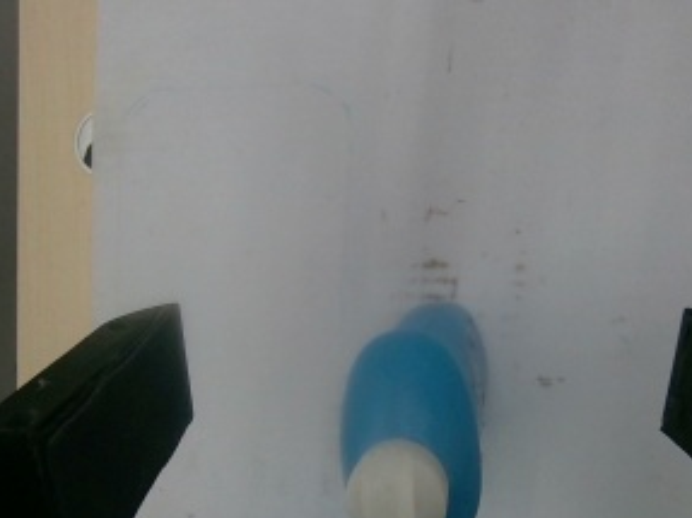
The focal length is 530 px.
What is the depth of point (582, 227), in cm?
32.3
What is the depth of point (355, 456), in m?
0.183
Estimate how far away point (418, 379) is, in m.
0.192
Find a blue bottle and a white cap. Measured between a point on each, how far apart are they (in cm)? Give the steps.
Blue bottle: at (411, 451), depth ≈ 16.9 cm
White cap: at (399, 485), depth ≈ 16.0 cm
Offset in the image plane ≈ 0.9 cm
Depth offset = 16.9 − 16.0 = 0.9 cm
Straight-line distance = √(offset in the image plane² + depth offset²) = √(0.9² + 0.9²) = 1.3 cm
